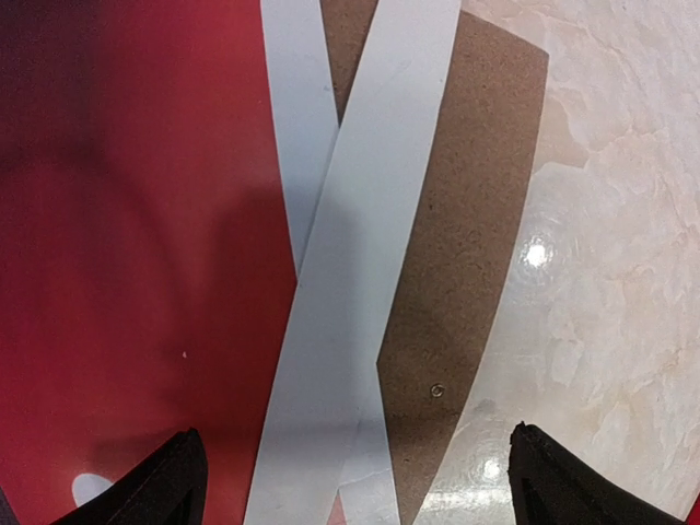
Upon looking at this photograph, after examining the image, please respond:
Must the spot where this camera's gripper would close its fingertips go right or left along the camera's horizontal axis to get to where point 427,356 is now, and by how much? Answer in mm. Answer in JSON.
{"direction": "right", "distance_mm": 21}

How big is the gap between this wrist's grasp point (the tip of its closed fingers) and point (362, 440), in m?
0.013

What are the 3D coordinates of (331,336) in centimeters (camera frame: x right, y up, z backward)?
(-0.5, -2.0, -10.4)

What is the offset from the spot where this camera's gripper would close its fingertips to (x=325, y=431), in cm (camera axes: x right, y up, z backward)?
(-0.9, 0.2, -1.1)

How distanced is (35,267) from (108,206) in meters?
0.032

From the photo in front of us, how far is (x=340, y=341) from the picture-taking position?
105mm

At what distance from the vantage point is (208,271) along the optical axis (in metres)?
0.099

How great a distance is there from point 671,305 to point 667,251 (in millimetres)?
24

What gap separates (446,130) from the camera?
10.7 cm

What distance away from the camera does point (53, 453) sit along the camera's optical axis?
9.1 cm

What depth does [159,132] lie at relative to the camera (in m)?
0.095

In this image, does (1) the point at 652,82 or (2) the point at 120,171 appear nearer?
(2) the point at 120,171

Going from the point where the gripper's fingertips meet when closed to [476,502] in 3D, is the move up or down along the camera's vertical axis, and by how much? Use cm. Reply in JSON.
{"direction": "down", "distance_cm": 3.5}

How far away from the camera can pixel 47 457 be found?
0.297 ft

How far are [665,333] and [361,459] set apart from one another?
5.42 inches

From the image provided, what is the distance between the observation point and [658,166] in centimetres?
12.3

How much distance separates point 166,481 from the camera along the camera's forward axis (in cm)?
7.2

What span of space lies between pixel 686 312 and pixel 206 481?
20.2 centimetres

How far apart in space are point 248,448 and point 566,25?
0.186m

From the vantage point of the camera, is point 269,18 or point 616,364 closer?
point 269,18

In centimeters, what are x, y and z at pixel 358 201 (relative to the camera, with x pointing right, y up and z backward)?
(0.2, 1.7, -10.4)

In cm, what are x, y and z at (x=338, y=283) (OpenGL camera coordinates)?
(-0.3, -0.6, -10.4)

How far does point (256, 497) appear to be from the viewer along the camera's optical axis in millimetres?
102

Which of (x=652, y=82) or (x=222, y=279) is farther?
(x=652, y=82)

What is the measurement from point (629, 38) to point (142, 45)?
0.631ft
